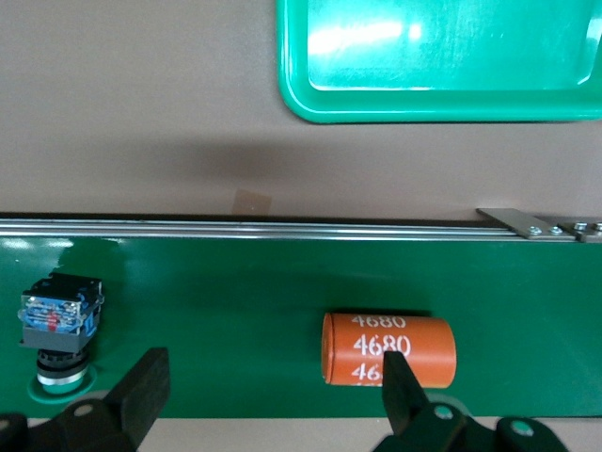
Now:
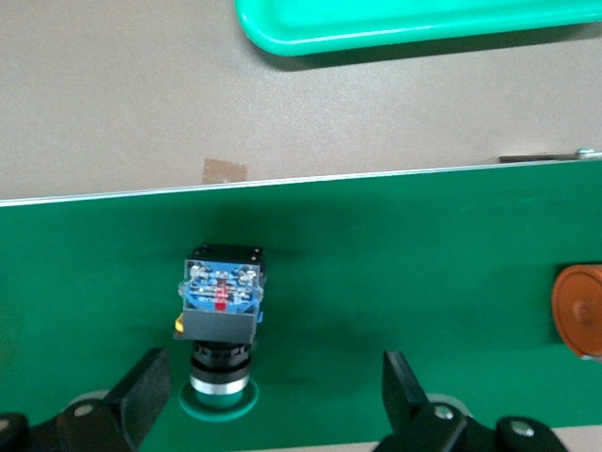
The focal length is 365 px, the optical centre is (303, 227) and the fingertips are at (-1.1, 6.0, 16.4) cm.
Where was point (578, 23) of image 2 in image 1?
[570, 120]
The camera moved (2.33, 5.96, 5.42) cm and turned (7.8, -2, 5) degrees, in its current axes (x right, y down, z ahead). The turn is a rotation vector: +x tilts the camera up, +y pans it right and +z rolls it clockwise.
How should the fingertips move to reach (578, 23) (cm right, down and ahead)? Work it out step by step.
Match in image 1: (570, 120)
Lens distortion: small
Corrected for the turn = (570, 120) rotated by (-7.8, 2, -5) degrees = (572, 147)
Parallax in y = 147 - 23 = 124 px
Pixels from centre = 147 - 227 = -80 px
Depth = (focal length * move down - pixels from centre * move ahead) / parallax = (365 * 5.96 - (-80) * 5.42) / 124 = (2175.4 - (-433.6)) / 124 = 2609 / 124 = 21.0 cm
Right of the camera ~ 15.9 cm
Down from the camera ~ -11.9 cm
From the fingertips = (right, down, depth) - fingertips = (15.9, -11.9, 21.0) - (-1.1, 6.0, 16.4) = (17.0, -17.9, 4.6) cm
Between the fingers? no
